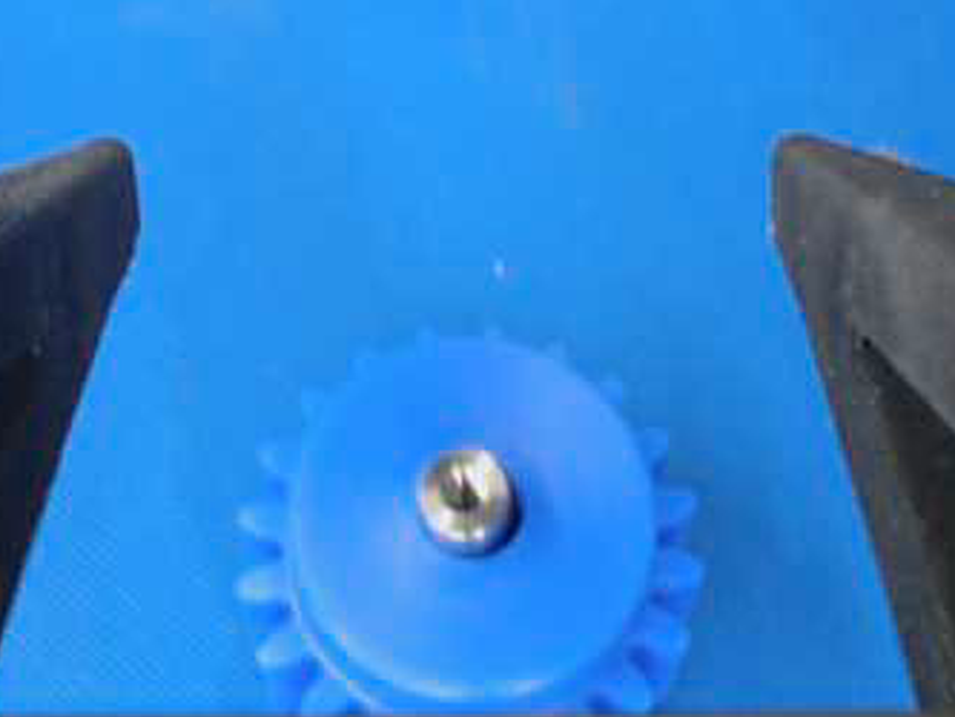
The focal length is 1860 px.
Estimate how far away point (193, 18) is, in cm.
33.5
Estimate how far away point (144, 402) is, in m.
0.294
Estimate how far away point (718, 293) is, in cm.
30.5
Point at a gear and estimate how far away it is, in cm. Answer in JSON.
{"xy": [402, 572], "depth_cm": 23.6}
